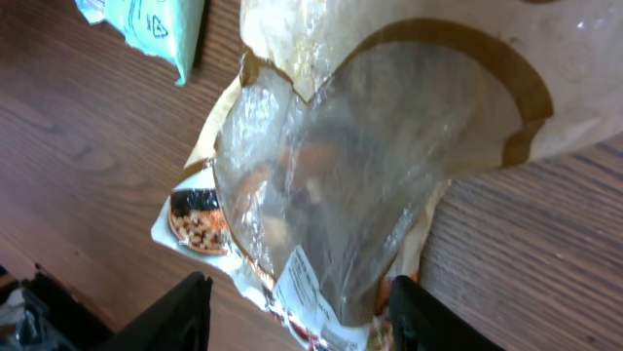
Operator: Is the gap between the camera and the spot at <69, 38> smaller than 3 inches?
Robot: no
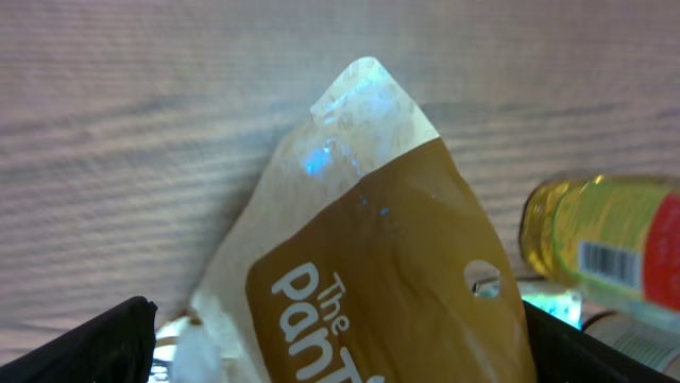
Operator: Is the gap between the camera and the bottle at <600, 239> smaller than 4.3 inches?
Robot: no
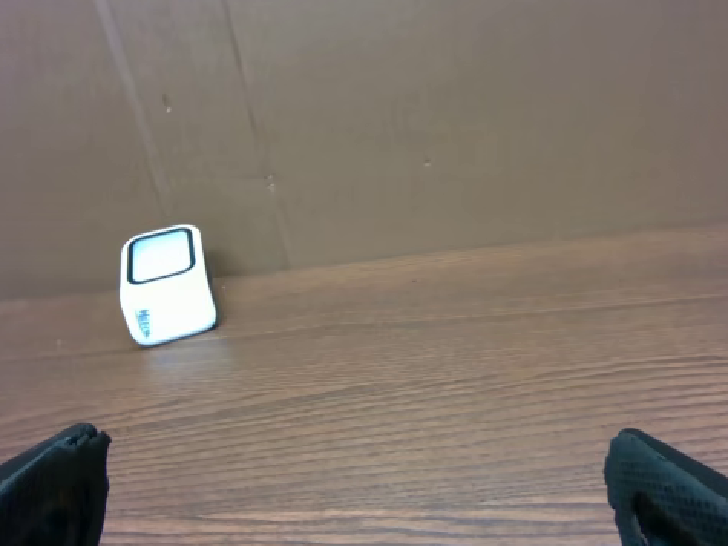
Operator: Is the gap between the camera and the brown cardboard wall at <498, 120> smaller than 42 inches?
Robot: yes
